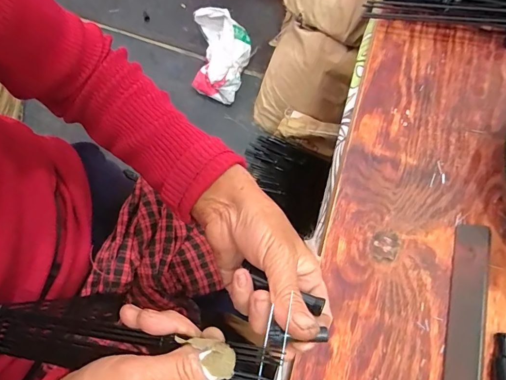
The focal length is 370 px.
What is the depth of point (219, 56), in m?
1.13
